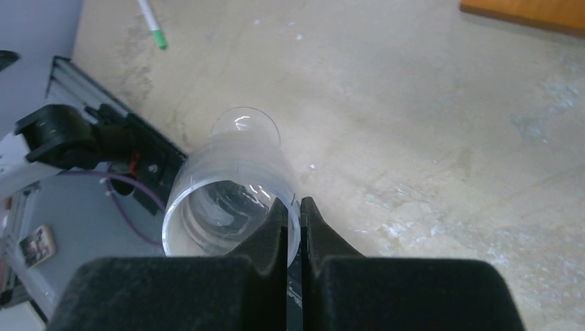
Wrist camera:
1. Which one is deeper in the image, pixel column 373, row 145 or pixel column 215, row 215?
Out of pixel column 215, row 215 and pixel column 373, row 145, the one further from the camera is pixel column 373, row 145.
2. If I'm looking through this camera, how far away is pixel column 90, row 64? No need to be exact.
Pixel column 90, row 64 is at a depth of 58 cm.
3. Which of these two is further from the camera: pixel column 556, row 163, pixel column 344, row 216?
Between pixel column 556, row 163 and pixel column 344, row 216, the more distant from the lens is pixel column 344, row 216.
